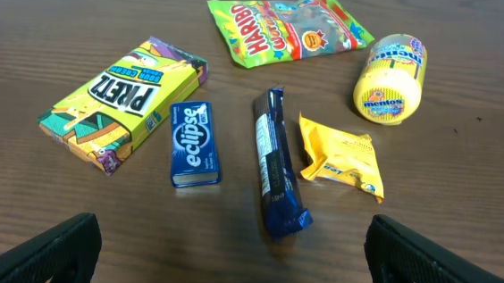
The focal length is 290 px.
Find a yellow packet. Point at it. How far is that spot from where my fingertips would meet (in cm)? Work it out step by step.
Where the fingertips would meet: pixel (227, 229), depth ≈ 9.5 cm
Yellow packet: pixel (340, 152), depth ≈ 22.3 cm
Ahead = object depth − fingertip depth = 22.3 − 9.5 = 12.8 cm
Right of the fingertips ≈ 8.6 cm
Down from the fingertips ≈ -1.5 cm
Distance = √(ahead² + right² + down²) = √(12.8² + 8.6² + (-1.5)²) = 15.5 cm
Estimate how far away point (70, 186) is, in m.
0.24
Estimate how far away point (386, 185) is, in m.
0.25
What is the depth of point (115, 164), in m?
0.24
